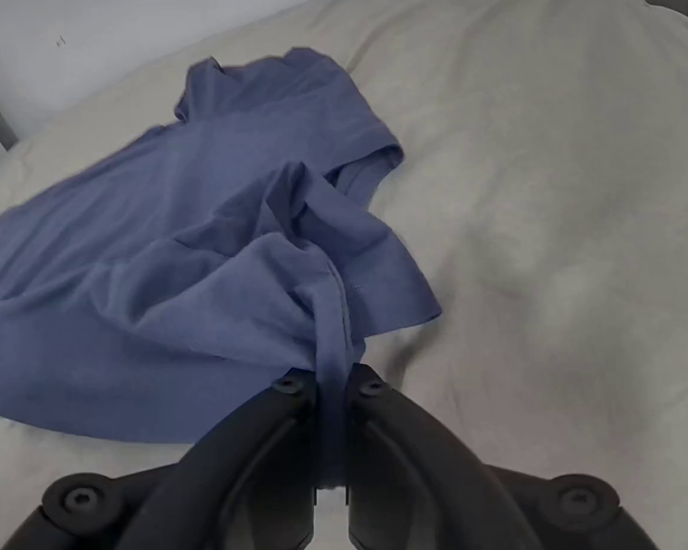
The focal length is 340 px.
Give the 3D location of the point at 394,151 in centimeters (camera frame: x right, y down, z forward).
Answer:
(3.5, -8.4, 22.0)

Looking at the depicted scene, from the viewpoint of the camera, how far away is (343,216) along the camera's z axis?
18.0 centimetres

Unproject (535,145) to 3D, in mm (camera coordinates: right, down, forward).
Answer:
(129, -82, 191)

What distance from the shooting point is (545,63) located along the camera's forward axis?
0.23 meters

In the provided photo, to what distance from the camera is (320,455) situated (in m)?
0.09

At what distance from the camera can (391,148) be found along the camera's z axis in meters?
0.22

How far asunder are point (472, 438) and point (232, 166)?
0.25 metres

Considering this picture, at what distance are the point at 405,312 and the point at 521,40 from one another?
12.74 inches

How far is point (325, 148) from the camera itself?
0.23 meters

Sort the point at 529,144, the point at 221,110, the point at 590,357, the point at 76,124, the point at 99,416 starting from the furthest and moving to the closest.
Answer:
the point at 76,124
the point at 221,110
the point at 529,144
the point at 99,416
the point at 590,357

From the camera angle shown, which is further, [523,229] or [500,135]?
[500,135]

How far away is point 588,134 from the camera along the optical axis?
7.10 inches

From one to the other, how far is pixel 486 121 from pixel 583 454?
0.711 ft

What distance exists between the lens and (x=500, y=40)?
0.27 meters

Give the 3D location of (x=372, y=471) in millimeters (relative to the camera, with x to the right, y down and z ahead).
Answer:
(7, 50, 76)

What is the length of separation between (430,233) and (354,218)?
0.04 meters

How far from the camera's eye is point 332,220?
0.18 metres

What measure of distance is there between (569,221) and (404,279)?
0.10 m

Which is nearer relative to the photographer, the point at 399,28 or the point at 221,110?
the point at 221,110

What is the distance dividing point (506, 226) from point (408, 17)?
1.259 ft

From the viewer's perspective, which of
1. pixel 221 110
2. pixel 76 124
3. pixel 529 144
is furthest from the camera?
pixel 76 124

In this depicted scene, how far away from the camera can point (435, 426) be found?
7.6cm

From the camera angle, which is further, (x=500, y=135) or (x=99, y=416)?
(x=500, y=135)
